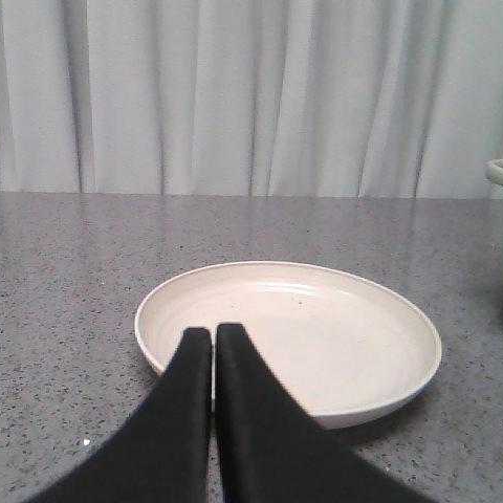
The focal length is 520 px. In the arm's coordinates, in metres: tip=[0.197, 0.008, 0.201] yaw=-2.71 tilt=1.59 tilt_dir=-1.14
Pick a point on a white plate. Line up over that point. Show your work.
White plate: pixel (347, 345)
Where the gripper would land: below the image
Gap right in the image: about 0.099 m
Gap up in the image: about 0.201 m
Image right, in the arm's axes = (cos(yaw), sin(yaw)) = (cos(-2.71), sin(-2.71)) = (-0.908, -0.418)
Image up, in the arm's axes = (-sin(yaw), cos(yaw)) = (0.418, -0.908)
Move = gap right * image right + gap up * image up = 0.099 * (-0.908, -0.418) + 0.201 * (0.418, -0.908) = (-0.006, -0.224) m
New position = tip + move = (0.197, 0.008) + (-0.006, -0.224) = (0.191, -0.216) m
Distance to move = sqrt((-0.006)^2 + (-0.224)^2) = 0.224 m
Lined up to begin with (within 0.02 m)? 0.224 >= 0.02, so no
